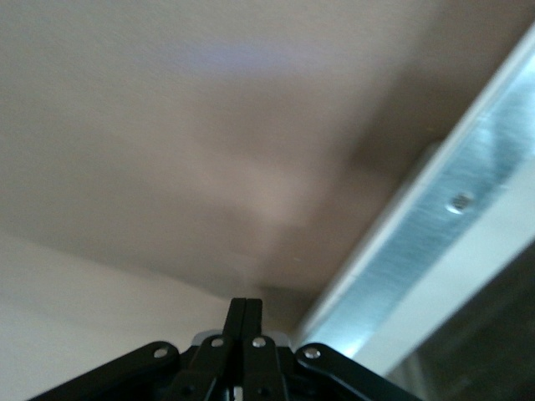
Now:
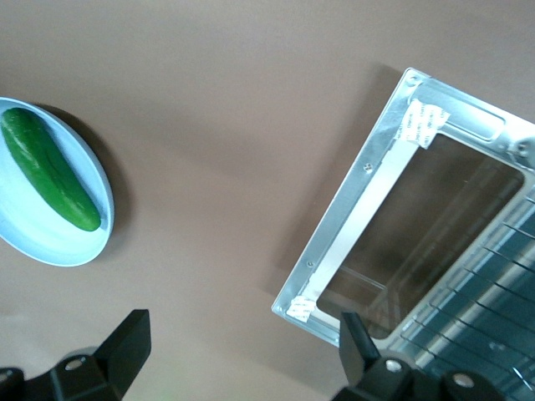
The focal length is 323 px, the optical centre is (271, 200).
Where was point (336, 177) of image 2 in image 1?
[355, 213]
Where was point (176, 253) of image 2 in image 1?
[34, 347]
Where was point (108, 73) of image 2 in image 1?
out of view
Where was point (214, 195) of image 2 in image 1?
[83, 248]
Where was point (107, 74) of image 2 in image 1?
out of view
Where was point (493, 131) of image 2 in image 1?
out of view
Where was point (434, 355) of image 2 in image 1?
out of view
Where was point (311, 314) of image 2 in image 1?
out of view
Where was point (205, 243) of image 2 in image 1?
[85, 332]
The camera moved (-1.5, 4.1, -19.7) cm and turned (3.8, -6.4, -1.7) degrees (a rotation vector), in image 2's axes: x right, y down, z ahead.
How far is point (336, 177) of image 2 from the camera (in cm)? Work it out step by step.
In image 1: (355, 213)
Lens distortion: small
With the camera's turn undone = (355, 213) rotated by (-3.8, 6.4, 1.7) degrees = (395, 239)
Disparity in y = 239 - 177 = 62 px
Pixels from centre = 239 - 200 = 39 px
Depth = (focal length * move down - pixels from centre * move ahead) / disparity = (323 * 4.1 - 39 * (-19.7)) / 62 = (1324.3 - (-768.3)) / 62 = 2092.6 / 62 = 33.8 cm
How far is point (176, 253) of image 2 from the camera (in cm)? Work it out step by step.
In image 1: (34, 347)
Lens distortion: small
With the camera's turn undone = (34, 347) rotated by (-3.8, 6.4, 1.7) degrees = (75, 355)
Disparity in y = 355 - 253 = 102 px
Pixels from centre = 355 - 200 = 155 px
Depth = (focal length * move down - pixels from centre * move ahead) / disparity = (323 * 4.1 - 155 * (-19.7)) / 102 = (1324.3 - (-3053.5)) / 102 = 4377.8 / 102 = 42.9 cm
